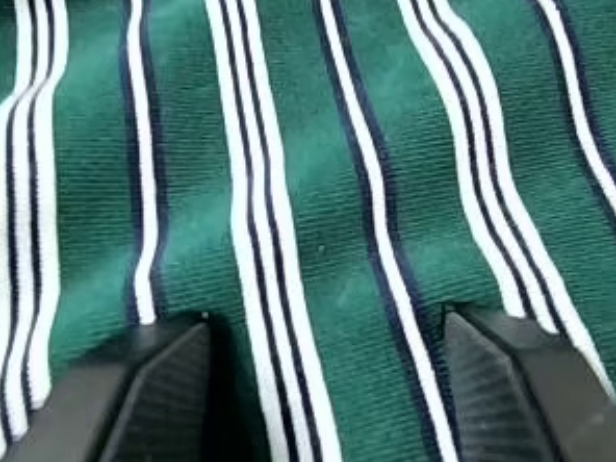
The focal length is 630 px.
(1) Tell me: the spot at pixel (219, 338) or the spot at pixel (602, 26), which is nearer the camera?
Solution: The closer one is the spot at pixel (219, 338).
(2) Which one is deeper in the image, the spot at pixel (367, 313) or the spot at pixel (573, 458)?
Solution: It would be the spot at pixel (367, 313).
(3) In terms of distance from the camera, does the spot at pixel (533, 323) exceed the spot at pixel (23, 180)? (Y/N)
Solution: N
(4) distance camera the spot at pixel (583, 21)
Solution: It's 0.121 m away.
